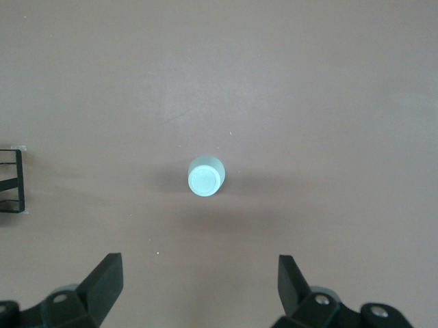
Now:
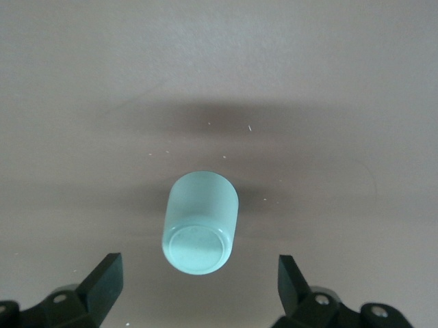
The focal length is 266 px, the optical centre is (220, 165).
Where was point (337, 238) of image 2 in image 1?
[279, 195]
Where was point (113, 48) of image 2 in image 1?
[166, 94]
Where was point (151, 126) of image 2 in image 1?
[181, 131]
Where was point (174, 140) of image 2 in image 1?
[192, 138]
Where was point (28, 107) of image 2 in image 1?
[121, 121]
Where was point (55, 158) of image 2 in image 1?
[130, 147]
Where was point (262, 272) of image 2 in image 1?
[238, 217]
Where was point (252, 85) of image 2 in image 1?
[231, 112]
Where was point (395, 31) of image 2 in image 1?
[296, 89]
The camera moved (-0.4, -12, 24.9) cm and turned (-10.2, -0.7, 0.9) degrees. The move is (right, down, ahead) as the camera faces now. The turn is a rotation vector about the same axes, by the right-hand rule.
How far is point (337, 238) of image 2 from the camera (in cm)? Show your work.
Same point in image 1: (279, 195)
Lens distortion: small
Corrected for the turn = (279, 195) rotated by (10.2, 0.7, -0.9) degrees = (282, 147)
Disparity in y = 147 - 238 = -91 px
Pixels from centre = 147 - 165 = -18 px
Depth = (focal length · move down - pixels from centre · move ahead) / disparity = (266 · (-12) - (-18) · 24.9) / (-91) = (-3192 - (-448.2)) / (-91) = -2743.8 / (-91) = 30.2 cm
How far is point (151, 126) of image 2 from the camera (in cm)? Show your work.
Same point in image 1: (181, 131)
Lens distortion: small
Corrected for the turn = (181, 131) rotated by (10.2, 0.7, -0.9) degrees = (182, 82)
Disparity in y = 82 - 126 = -44 px
Pixels from centre = 82 - 165 = -83 px
Depth = (focal length · move down - pixels from centre · move ahead) / disparity = (266 · (-12) - (-83) · 24.9) / (-44) = (-3192 - (-2066.7)) / (-44) = -1125.3 / (-44) = 25.6 cm
